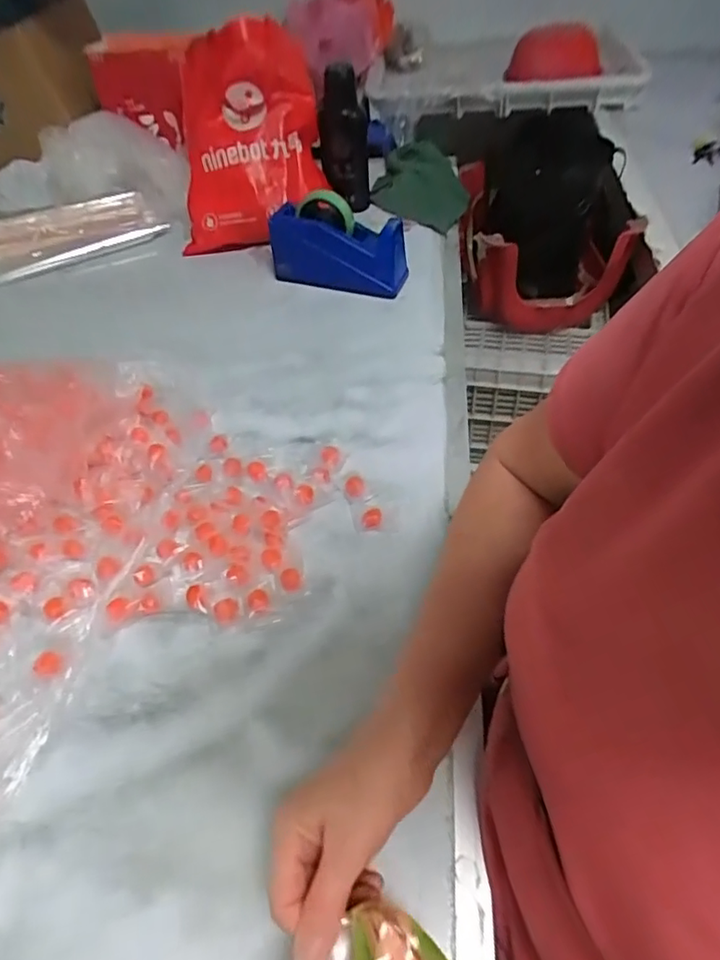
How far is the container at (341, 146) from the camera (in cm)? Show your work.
Endpoints: (352, 66), (353, 212)
Actual size ≈ 25.0 cm
Size in pixels = √((353 − 352)² + (212 − 66)²) = 146 px
Focal length ≈ 550 px
Distance = focal length × actual size / size in pixels = 550 × 25.0 / 146 = 94.2 cm
